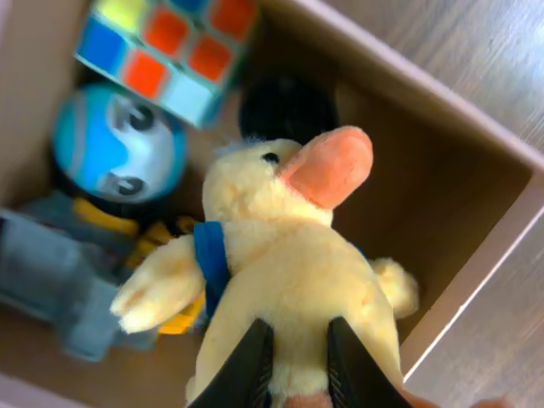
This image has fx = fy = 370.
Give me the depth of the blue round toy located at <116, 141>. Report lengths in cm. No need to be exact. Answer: 17
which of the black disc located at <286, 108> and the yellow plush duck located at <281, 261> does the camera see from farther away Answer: black disc
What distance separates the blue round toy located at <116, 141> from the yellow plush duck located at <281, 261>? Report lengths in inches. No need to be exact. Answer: 4
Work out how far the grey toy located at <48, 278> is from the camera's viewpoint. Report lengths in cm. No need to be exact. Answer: 18
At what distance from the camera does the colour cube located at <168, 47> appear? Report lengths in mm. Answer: 152
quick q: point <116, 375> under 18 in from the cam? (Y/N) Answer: Y.
